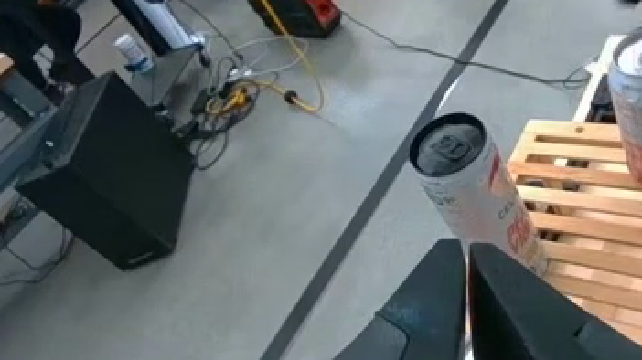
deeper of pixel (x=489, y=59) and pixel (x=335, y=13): pixel (x=335, y=13)
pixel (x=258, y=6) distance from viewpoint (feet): 11
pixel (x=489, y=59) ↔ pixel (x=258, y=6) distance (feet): 5
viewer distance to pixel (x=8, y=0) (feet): 10
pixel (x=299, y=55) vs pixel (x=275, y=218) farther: pixel (x=299, y=55)
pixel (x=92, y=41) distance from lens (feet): 14
